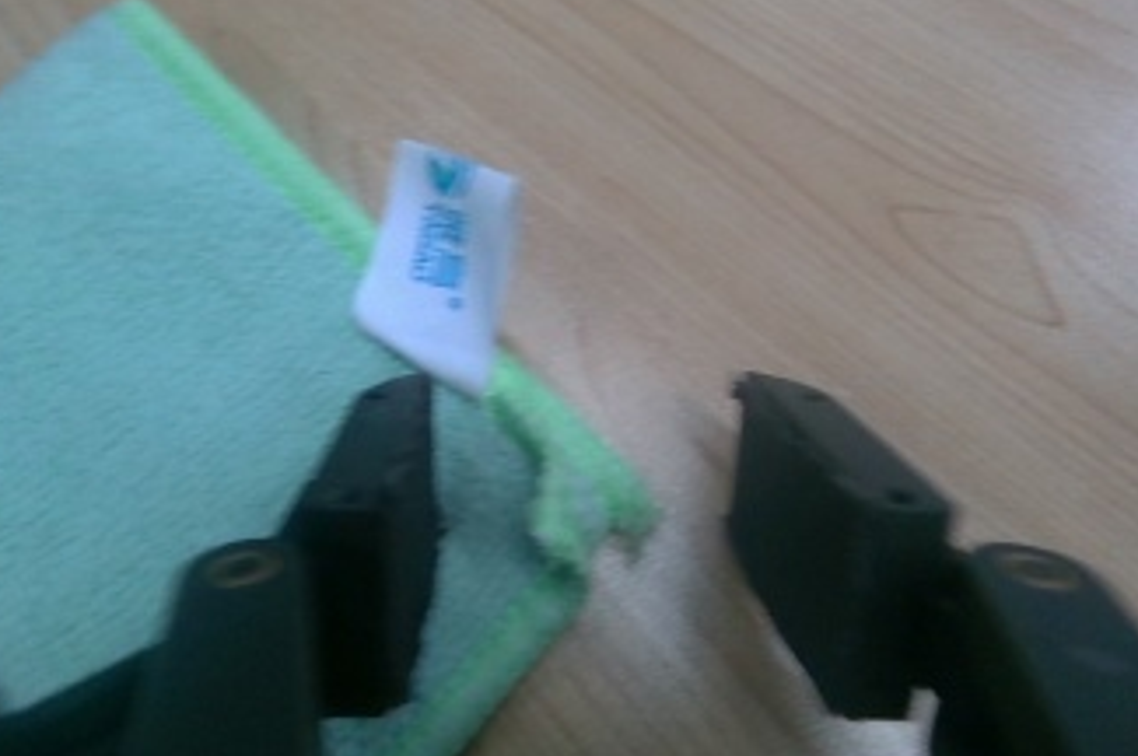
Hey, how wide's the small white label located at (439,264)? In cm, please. 1.8 cm.
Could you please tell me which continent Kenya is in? Kenya is in Africa.
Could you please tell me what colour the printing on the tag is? The printing on the tag is blue.
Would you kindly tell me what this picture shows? It shows a robot gripper's dark fingers around the corner of a green-edged cloth on a wood-grain surface.
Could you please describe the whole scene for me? A teal cloth with a bright green border lies on a light wood-grain surface, with a white tag bearing blue print sewn to its edge. Two dark gripper fingers reach in from the bottom of the view, on either side of the cloth's crumpled corner. The picture is rather blurry.
